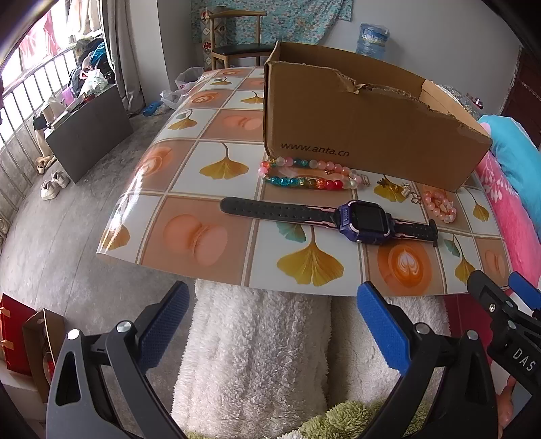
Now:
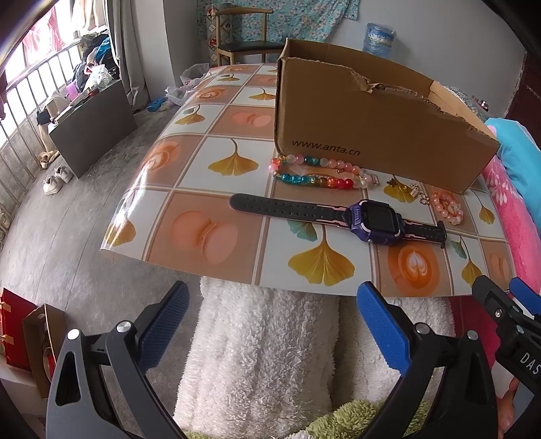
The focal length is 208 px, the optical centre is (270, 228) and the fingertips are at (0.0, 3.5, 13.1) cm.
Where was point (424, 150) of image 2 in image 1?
[414, 149]
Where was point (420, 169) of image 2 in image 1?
[411, 168]
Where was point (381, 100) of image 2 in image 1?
[369, 100]
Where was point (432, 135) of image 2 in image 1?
[422, 134]
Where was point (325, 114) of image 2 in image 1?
[312, 116]
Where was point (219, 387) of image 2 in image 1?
[212, 387]
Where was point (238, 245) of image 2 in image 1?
[228, 247]
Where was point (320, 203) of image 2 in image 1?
[309, 205]
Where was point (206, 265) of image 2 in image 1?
[198, 267]
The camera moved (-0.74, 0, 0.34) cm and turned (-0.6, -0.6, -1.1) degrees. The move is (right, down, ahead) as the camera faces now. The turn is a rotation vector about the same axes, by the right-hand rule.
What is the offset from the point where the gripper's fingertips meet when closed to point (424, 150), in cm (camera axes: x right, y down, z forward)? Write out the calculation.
Same point in image 1: (414, 149)
Lens distortion: too large to triangulate
Estimated depth: about 17.7 cm
Right of the camera: about 17.5 cm
Down from the camera: about -8.8 cm
From the fingertips = (right, down, depth) - fingertips = (17.5, -8.8, 17.7) - (0.0, 3.5, 13.1) = (17.5, -12.3, 4.6) cm
If I closed now, would that point be between the fingertips? no
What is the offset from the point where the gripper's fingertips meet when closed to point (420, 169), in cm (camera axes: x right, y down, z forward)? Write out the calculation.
Same point in image 1: (411, 168)
Lens distortion: too large to triangulate
Estimated depth: about 20.3 cm
Right of the camera: about 18.6 cm
Down from the camera: about -7.3 cm
From the fingertips = (right, down, depth) - fingertips = (18.6, -7.3, 20.3) - (0.0, 3.5, 13.1) = (18.6, -10.8, 7.2) cm
If I closed now, would that point be between the fingertips? no
